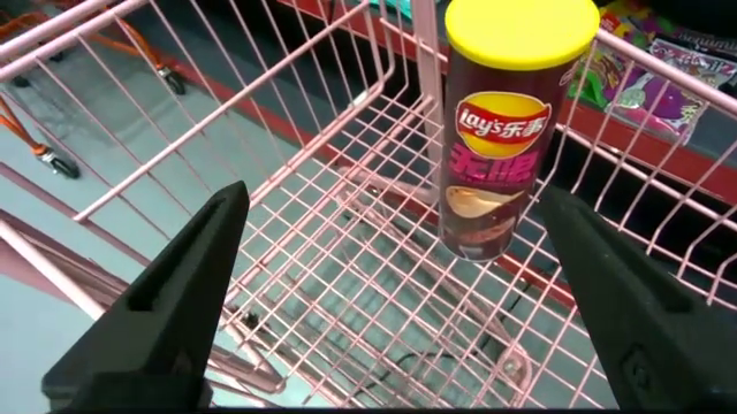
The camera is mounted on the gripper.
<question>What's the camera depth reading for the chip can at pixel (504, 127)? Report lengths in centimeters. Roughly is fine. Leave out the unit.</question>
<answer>20</answer>
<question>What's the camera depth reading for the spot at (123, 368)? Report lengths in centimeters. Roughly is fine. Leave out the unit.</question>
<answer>7</answer>
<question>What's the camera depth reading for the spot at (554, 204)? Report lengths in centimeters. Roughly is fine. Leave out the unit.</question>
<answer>11</answer>
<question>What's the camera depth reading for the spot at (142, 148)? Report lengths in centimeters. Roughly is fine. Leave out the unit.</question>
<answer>135</answer>
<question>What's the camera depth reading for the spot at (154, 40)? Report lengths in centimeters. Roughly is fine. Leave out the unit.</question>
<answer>118</answer>
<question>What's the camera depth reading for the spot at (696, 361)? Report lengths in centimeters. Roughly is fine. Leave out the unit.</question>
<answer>7</answer>
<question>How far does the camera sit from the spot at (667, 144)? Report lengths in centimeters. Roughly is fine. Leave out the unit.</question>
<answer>48</answer>
